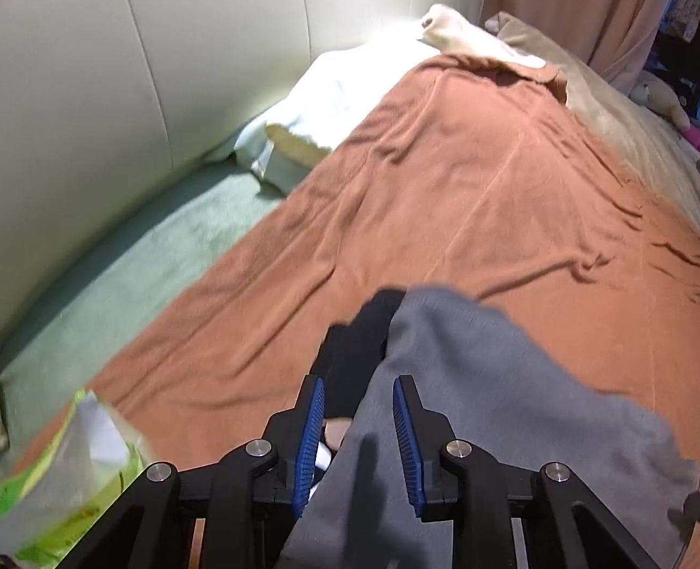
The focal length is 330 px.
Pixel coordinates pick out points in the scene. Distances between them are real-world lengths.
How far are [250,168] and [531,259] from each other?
33.4 centimetres

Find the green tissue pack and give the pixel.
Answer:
(76, 469)

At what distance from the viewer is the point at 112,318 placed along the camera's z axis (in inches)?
9.05

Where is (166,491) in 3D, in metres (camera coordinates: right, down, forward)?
(-0.041, 0.046, 0.055)

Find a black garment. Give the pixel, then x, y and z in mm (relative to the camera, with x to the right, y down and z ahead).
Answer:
(352, 346), at (2, 37, 200)

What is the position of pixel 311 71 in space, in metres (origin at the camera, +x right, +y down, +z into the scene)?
(-0.044, -0.241, 0.318)

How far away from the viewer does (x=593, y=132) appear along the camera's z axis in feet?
1.89

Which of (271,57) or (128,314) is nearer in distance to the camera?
(128,314)

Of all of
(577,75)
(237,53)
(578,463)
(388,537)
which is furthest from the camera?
(577,75)

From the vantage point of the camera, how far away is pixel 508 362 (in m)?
0.17

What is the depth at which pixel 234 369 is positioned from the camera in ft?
0.70

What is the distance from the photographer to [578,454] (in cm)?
14.4

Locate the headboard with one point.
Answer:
[82, 101]

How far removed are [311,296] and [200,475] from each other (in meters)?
0.20

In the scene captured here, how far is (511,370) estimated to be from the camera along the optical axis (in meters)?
0.17

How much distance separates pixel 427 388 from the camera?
16.6cm

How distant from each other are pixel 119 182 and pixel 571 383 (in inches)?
15.20

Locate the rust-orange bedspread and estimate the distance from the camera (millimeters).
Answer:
(487, 205), 299 millimeters

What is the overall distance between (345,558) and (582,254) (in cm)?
38.8

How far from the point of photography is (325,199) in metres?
0.29

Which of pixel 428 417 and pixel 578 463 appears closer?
pixel 428 417
